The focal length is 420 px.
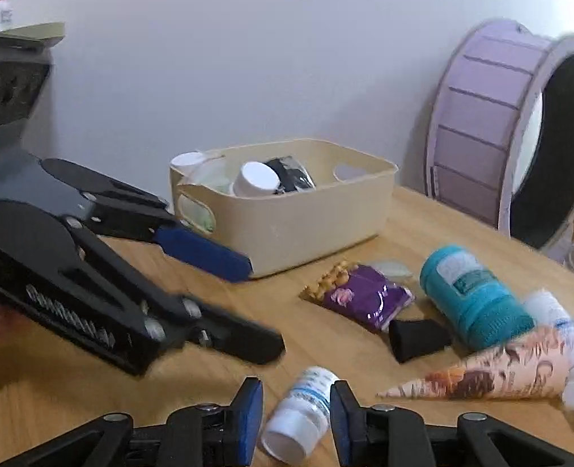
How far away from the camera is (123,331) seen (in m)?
0.128

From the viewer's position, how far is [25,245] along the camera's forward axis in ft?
0.429

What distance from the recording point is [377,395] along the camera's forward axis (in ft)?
0.756

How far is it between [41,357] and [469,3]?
149.5 centimetres

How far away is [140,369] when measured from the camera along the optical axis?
0.133 metres

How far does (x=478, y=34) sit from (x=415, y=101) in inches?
11.91

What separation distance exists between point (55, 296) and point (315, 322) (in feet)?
0.658

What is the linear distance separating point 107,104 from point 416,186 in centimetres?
102.7

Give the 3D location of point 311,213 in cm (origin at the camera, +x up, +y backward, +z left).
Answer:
(1.6, -33.6, -2.0)

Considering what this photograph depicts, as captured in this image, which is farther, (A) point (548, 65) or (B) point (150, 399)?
(A) point (548, 65)

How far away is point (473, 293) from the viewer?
26.3 cm

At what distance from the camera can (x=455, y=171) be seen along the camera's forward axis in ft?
3.672

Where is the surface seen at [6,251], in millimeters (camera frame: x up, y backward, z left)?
(-3, -121, 95)

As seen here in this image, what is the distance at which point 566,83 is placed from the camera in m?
1.258

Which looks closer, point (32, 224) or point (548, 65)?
point (32, 224)

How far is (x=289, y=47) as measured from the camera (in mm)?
959
